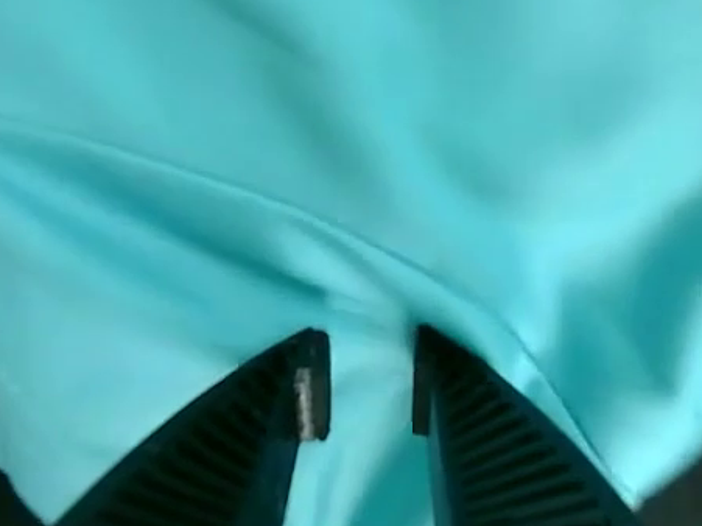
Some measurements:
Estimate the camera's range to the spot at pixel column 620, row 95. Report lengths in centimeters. 12.0
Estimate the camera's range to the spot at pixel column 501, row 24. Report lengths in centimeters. 11.6
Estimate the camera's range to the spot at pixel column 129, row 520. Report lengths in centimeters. 8.6
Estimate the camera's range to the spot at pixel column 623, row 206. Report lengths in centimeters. 12.7
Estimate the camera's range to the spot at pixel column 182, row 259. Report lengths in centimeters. 13.2
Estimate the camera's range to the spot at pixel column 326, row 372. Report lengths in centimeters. 12.7
